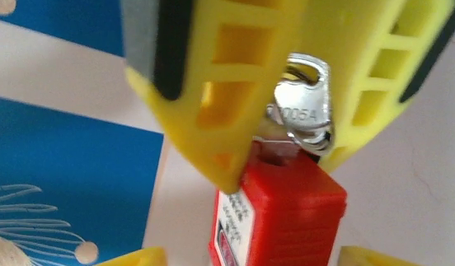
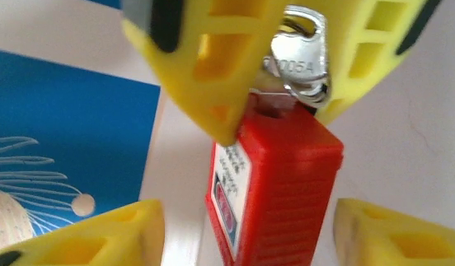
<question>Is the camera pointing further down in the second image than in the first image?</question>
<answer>yes</answer>
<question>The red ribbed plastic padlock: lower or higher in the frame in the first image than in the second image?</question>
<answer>lower</answer>
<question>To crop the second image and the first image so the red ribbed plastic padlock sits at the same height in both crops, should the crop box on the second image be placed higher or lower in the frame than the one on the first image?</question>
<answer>higher</answer>
